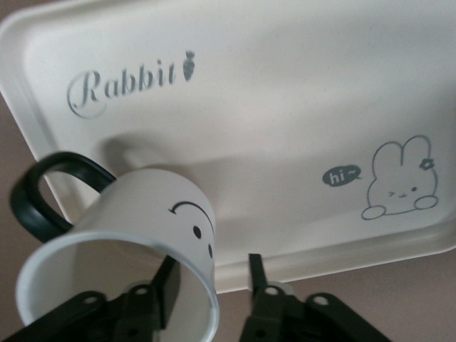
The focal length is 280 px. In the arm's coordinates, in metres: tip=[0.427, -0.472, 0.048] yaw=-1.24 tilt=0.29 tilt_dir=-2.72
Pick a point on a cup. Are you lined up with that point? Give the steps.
Cup: at (149, 215)
Where the gripper would land: (212, 278)
Offset right in the picture: about -0.027 m
Offset up in the picture: about 0.054 m
Picture right, in the arm's axes = (cos(yaw), sin(yaw)) = (cos(-1.24), sin(-1.24)) = (0.325, -0.946)
Picture up, in the arm's axes = (-sin(yaw), cos(yaw)) = (0.946, 0.325)
Move = offset right * picture right + offset up * picture up = -0.027 * (0.325, -0.946) + 0.054 * (0.946, 0.325) = (0.042, 0.043) m
Goal = tip + move = (0.427, -0.472) + (0.042, 0.043) = (0.469, -0.429) m
Length of the move = sqrt(0.042^2 + 0.043^2) = 0.060 m
Lined up (within 0.02 m)? 0.060 >= 0.02, so no
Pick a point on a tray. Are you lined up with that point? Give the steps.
Tray: at (306, 112)
Where the gripper would land: (212, 278)
Offset right in the picture: about 0.064 m
Offset up in the picture: about 0.089 m
Picture right, in the arm's axes = (cos(yaw), sin(yaw)) = (cos(-1.24), sin(-1.24)) = (0.325, -0.946)
Picture up, in the arm's axes = (-sin(yaw), cos(yaw)) = (0.946, 0.325)
Move = offset right * picture right + offset up * picture up = 0.064 * (0.325, -0.946) + 0.089 * (0.946, 0.325) = (0.105, -0.032) m
Goal = tip + move = (0.427, -0.472) + (0.105, -0.032) = (0.532, -0.504) m
Length of the move = sqrt(0.105^2 + (-0.032)^2) = 0.110 m
Lined up (within 0.02 m)? 0.110 >= 0.02, so no
